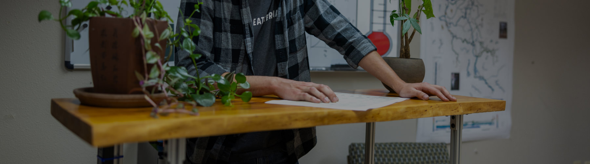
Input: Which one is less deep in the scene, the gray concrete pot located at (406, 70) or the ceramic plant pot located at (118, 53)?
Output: the ceramic plant pot
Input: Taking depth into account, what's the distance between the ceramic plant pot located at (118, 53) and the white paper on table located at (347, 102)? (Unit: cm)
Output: 62 cm
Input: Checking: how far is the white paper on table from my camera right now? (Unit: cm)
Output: 131 cm
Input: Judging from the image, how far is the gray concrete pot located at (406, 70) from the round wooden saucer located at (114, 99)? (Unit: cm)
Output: 112 cm
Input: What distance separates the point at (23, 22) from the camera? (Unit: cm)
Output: 195 cm
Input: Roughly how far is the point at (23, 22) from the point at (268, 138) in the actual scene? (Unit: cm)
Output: 116 cm
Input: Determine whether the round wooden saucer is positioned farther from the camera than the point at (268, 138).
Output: no
